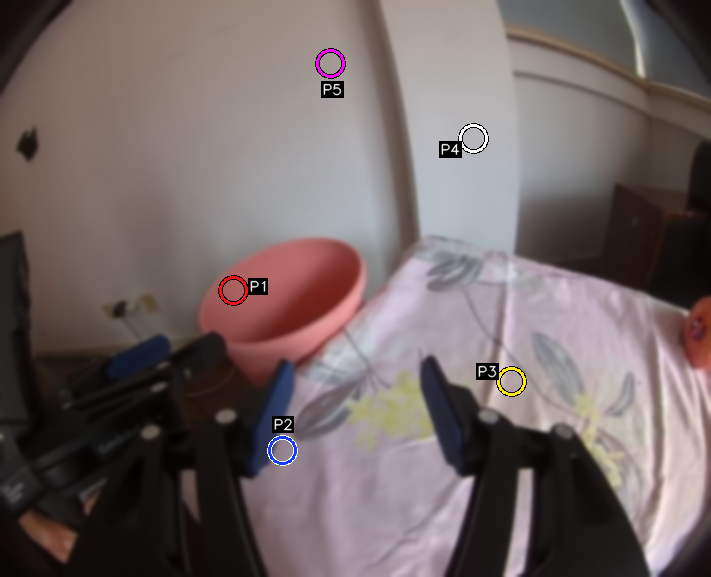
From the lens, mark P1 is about 0.387 m away.
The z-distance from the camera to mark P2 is 0.190 m.
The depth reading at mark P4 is 0.497 m.
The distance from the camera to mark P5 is 0.479 m.
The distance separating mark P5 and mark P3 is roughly 0.711 m.
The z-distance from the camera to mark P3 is 0.204 m.
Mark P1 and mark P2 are 0.269 m apart.
